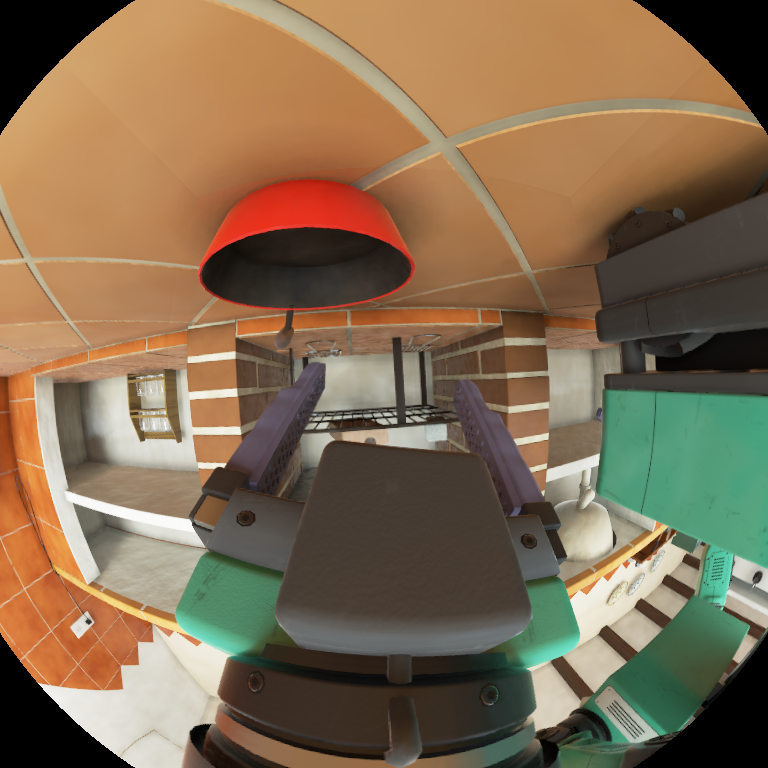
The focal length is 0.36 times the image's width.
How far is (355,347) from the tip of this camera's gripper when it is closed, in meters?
0.60

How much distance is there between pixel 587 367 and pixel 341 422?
4.031ft

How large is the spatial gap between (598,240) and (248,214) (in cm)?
30.0

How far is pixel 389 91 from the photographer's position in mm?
72

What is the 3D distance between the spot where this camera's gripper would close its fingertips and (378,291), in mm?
127

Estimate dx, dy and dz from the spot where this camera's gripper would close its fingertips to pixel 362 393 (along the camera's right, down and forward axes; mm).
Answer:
(-83, 35, 837)

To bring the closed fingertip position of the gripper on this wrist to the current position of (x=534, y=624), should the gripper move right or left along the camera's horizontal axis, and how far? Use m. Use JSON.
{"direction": "right", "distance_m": 0.025}

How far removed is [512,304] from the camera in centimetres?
46.5

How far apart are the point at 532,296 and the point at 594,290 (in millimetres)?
113

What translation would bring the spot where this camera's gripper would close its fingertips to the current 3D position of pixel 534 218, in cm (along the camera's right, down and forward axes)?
(12.0, -13.6, 0.7)

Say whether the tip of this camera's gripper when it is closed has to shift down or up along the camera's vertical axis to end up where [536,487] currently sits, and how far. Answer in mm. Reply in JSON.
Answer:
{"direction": "down", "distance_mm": 38}

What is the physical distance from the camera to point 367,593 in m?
0.03

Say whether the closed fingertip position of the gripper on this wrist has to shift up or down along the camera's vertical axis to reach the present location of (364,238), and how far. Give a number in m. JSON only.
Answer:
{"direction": "up", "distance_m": 0.125}

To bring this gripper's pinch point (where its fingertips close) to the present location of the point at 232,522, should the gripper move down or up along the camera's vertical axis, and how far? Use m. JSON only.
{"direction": "down", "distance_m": 0.032}

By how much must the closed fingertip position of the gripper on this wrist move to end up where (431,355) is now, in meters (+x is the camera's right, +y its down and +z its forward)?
(0.173, -0.106, 0.846)

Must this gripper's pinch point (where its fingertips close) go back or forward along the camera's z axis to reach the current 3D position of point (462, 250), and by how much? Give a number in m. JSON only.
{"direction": "forward", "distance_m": 0.081}

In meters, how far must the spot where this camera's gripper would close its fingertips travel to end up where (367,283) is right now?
0.14

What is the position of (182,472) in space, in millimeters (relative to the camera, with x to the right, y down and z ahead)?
(-835, 367, 890)

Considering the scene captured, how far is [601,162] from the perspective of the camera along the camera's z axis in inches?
3.57

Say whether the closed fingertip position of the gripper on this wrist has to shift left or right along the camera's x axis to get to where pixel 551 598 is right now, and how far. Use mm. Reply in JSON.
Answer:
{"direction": "right", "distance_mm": 31}
